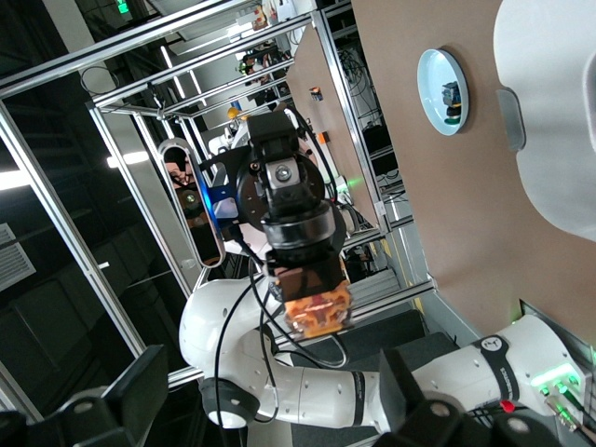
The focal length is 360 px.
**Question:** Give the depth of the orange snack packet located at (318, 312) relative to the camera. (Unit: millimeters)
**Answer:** 170 millimeters

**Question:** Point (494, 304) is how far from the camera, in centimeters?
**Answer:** 92.5 centimeters

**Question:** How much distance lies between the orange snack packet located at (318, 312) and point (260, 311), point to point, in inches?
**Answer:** 14.8 inches

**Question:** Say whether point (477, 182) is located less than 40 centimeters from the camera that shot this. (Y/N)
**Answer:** N

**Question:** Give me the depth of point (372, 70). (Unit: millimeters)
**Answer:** 1178 millimeters

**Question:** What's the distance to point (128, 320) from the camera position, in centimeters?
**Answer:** 138.4 centimeters

